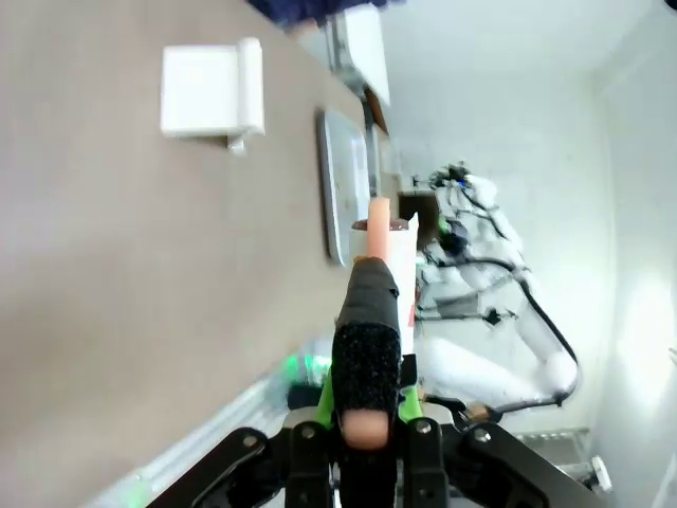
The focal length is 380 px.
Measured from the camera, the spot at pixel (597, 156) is 319.4 centimetres away.
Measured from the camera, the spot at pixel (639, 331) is 260.9 centimetres away.
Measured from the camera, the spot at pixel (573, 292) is 352.6 centimetres away.
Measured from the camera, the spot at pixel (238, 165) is 51.0 centimetres away.
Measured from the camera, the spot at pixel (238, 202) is 50.6 centimetres away.
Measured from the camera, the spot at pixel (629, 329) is 281.1 centimetres away.
